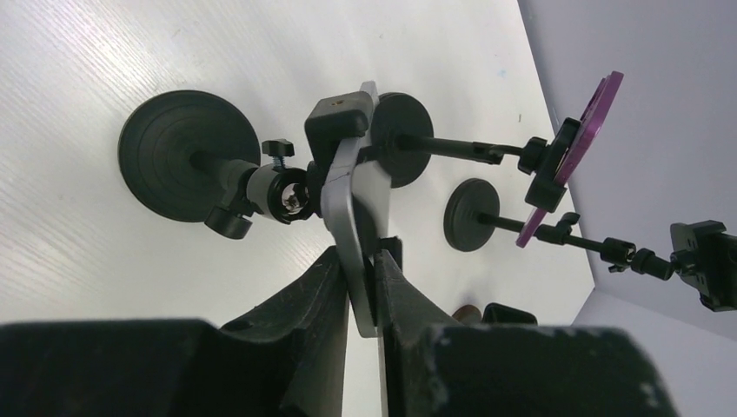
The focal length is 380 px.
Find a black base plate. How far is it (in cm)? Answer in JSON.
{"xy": [185, 123], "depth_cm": 30.9}
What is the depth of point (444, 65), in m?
0.477
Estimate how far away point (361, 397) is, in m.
0.523
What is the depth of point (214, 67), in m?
0.323
